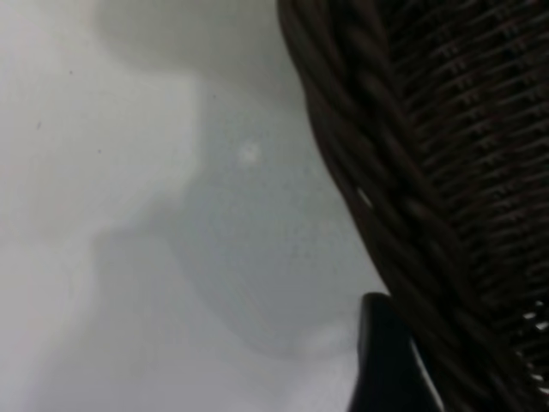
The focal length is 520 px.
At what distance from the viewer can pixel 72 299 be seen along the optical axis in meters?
0.199

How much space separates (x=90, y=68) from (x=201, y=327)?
0.343 ft

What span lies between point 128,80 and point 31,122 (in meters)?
0.037

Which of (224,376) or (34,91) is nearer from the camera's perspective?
(34,91)

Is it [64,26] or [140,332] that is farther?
[140,332]

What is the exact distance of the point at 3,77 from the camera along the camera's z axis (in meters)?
0.181

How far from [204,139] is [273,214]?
0.039 metres

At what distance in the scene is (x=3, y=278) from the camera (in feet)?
0.638

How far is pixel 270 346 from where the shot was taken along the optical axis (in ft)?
0.702

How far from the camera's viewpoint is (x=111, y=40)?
0.602ft

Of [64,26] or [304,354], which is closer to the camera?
[64,26]

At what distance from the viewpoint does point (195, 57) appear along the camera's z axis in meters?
0.188

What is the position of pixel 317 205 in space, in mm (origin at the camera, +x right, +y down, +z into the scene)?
(15, -3, 205)

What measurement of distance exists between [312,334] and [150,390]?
0.224 feet

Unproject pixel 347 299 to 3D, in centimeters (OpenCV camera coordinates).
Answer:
(2.8, 3.6, 21.5)

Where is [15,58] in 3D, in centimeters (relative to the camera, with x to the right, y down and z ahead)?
(-9.0, -5.2, 18.0)

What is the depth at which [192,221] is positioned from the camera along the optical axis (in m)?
0.200

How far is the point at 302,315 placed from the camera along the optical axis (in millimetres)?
213

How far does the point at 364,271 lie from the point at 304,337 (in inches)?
1.44

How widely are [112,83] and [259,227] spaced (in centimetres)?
7.4

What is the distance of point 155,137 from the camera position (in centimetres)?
19.2
